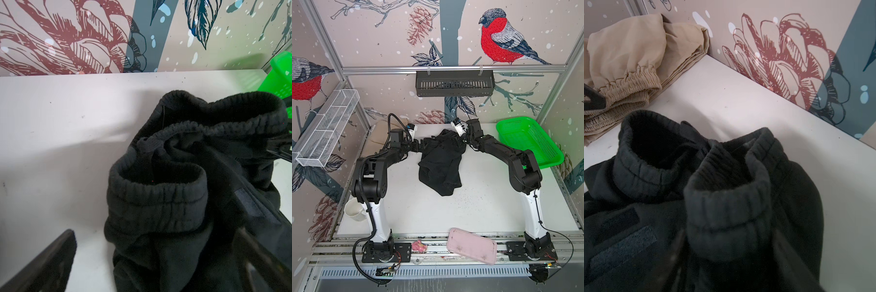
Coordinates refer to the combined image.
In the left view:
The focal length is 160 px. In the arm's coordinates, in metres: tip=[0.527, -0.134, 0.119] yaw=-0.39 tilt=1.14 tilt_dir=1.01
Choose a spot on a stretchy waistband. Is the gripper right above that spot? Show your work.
Stretchy waistband: at (237, 126)
Going straight down, the gripper lands at: (129, 248)
Offset right in the picture ≈ 0.096 m
Offset up in the picture ≈ 0.103 m
Picture right, in the arm's axes = (cos(yaw), sin(yaw)) = (cos(-0.39), sin(-0.39)) = (0.925, -0.380)
Picture up, in the arm's axes = (-sin(yaw), cos(yaw)) = (0.380, 0.925)
Move = offset right · picture right + offset up · picture up = 0.096 · (0.925, -0.380) + 0.103 · (0.380, 0.925) = (0.128, 0.059) m
New position = tip + move = (0.527, -0.134) + (0.128, 0.059) = (0.655, -0.075) m
Length of the move = √(0.128² + 0.059²) = 0.141 m
Lined up (within 0.02 m)? 0.141 ≥ 0.02, so no
